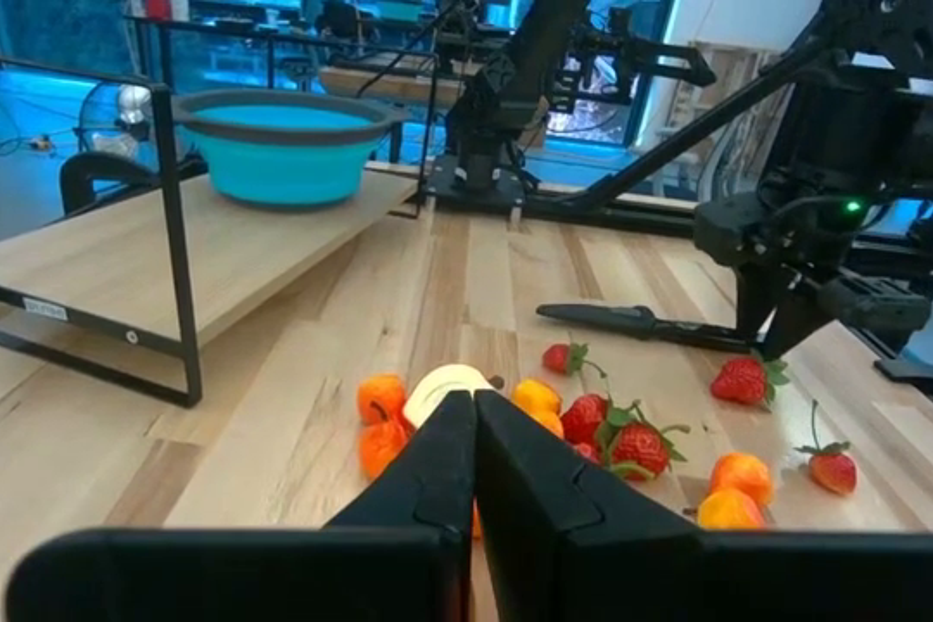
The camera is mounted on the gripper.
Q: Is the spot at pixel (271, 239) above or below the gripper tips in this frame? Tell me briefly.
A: In the frame, the spot at pixel (271, 239) is above the gripper tips.
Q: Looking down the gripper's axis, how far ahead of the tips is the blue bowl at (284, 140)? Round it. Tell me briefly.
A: About 38 centimetres, forward only.
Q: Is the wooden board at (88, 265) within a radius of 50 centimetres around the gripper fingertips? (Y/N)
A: Y
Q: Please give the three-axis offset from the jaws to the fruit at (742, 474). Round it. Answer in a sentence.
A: The move is 16 centimetres to the right, 13 centimetres down and 16 centimetres forward.
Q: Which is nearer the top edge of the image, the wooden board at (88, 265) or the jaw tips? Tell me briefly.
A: The wooden board at (88, 265) is nearer the top of the image than the jaw tips.
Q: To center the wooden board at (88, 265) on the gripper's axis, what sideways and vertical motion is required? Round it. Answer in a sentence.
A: In the gripper's own frame, pointing the fingers straight at the wooden board at (88, 265) calls for a shift of 25 centimetres to the left and 4 centimetres down.
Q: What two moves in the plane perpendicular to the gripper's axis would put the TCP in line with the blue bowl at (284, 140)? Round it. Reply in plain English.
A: Needs 13 centimetres to the left and 4 centimetres up to point at the blue bowl at (284, 140).
